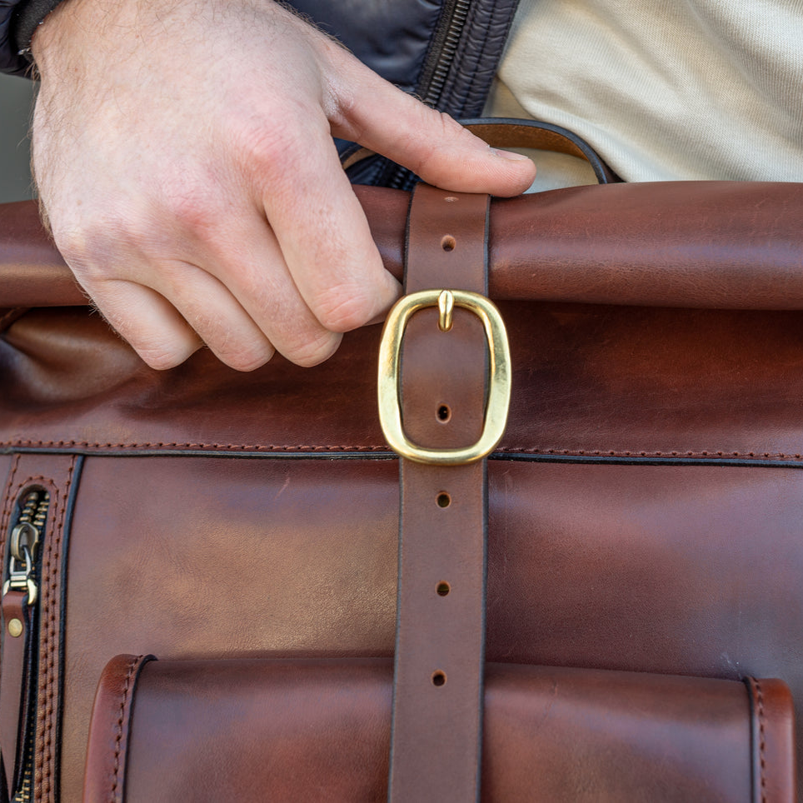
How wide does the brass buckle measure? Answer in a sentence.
Side to side, the width of the brass buckle is about 3.8 cm.
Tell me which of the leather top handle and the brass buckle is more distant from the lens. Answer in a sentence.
Between the leather top handle and the brass buckle, the more distant from the lens is the leather top handle.
